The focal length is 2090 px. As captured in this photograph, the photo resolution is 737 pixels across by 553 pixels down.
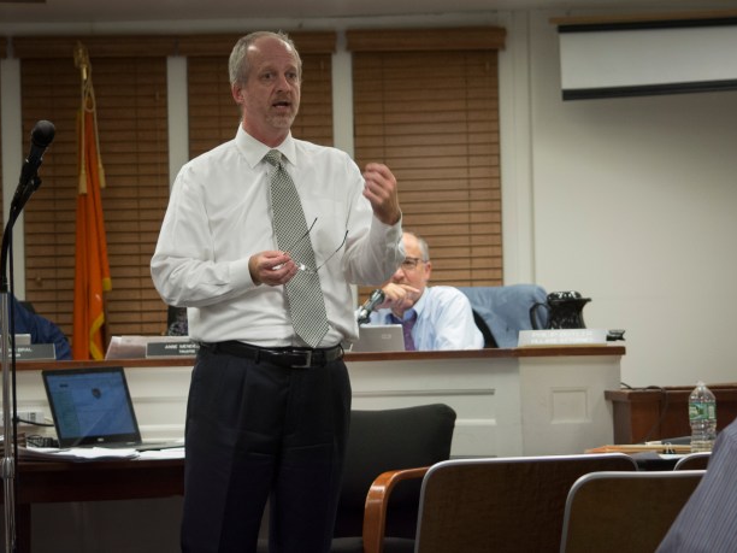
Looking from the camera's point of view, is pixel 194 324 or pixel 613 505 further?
pixel 194 324

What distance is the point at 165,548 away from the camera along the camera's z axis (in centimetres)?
668

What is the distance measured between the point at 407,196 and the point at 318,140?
0.59 m

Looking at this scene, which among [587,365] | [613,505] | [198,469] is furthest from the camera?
[587,365]

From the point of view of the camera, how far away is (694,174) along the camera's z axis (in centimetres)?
1164

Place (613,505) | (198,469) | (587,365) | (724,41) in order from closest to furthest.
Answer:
1. (613,505)
2. (198,469)
3. (587,365)
4. (724,41)

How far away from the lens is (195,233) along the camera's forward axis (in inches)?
165

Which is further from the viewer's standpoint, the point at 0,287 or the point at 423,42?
the point at 423,42

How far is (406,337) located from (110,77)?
11.4ft

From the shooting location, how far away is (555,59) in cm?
1162

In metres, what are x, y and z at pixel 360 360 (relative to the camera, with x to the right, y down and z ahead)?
(-0.03, 0.27, 6.71)

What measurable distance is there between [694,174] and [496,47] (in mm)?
1308

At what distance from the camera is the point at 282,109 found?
13.9 ft

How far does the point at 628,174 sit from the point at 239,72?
750 cm

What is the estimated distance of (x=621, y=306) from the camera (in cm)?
1159

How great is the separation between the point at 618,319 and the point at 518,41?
164 cm

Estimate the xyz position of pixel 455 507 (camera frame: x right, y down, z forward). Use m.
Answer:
(0.15, 0.41, 3.67)

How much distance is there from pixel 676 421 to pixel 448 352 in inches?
32.2

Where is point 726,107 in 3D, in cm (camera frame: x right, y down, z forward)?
(200, -94, 1169)

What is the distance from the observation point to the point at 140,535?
6.71 meters

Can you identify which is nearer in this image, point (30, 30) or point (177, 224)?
point (177, 224)

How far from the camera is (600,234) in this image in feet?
38.2

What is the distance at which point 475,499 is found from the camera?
367cm
